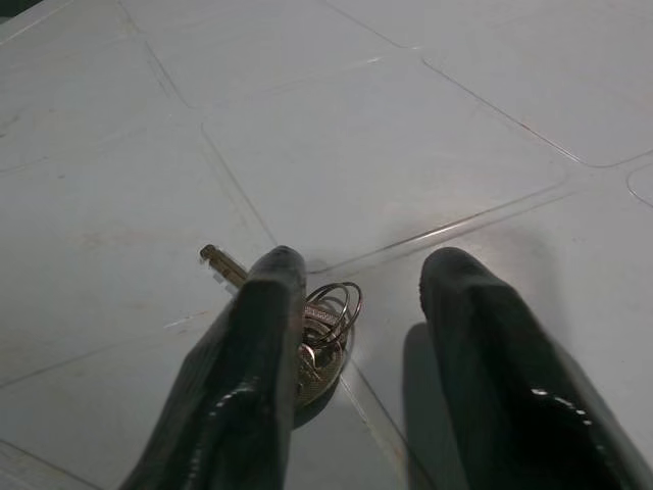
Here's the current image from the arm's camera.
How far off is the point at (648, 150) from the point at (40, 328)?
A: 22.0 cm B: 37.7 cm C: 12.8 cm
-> A: 22.0 cm
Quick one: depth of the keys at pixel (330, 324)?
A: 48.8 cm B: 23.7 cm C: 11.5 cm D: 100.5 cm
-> C: 11.5 cm
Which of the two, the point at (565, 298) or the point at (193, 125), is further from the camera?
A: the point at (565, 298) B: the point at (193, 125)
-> B: the point at (193, 125)
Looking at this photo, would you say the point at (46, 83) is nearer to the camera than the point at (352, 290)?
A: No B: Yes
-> A: No
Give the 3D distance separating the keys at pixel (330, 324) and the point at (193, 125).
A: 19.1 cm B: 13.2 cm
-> B: 13.2 cm
